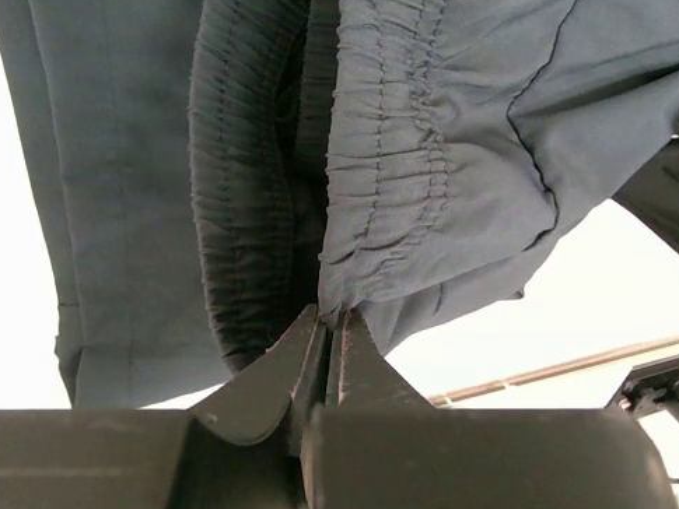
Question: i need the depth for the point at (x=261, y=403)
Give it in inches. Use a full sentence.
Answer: Looking through the camera, the point at (x=261, y=403) is about 3.2 inches away.

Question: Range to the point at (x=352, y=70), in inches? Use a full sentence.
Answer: Seen from the camera, the point at (x=352, y=70) lies at a depth of 5.2 inches.

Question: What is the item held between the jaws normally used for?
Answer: Wearing as clothing

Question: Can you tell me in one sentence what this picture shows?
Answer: A dark gripper pinches a grey fabric garment with gathered elastic, seen against a bright white surface.

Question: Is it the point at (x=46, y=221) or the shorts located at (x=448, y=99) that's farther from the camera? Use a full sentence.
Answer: Of the point at (x=46, y=221) and the shorts located at (x=448, y=99), the one farther from the camera is the point at (x=46, y=221).

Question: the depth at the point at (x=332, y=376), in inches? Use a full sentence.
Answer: The photo places the point at (x=332, y=376) at a depth of 3.7 inches.

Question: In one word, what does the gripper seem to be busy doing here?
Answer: Grasping

